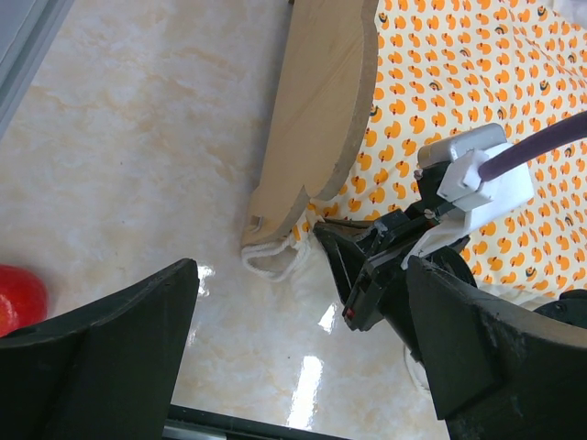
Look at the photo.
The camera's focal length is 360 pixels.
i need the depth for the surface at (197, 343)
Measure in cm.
37.7 cm.

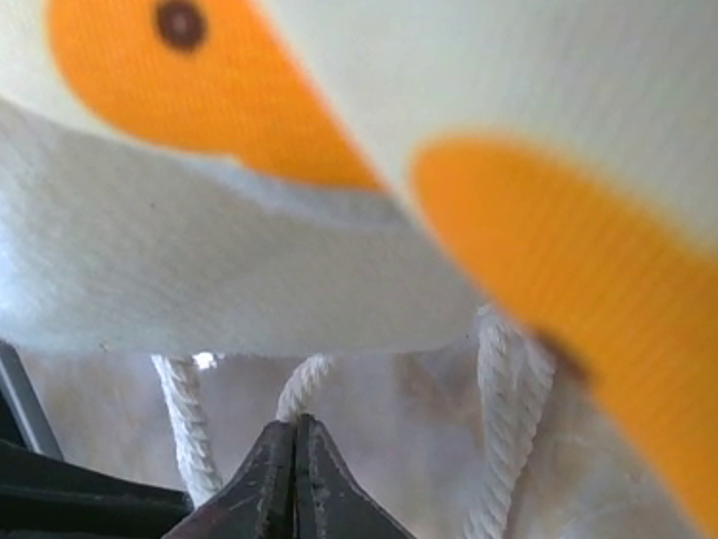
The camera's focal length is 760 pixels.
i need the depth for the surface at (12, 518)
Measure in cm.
14.5 cm.

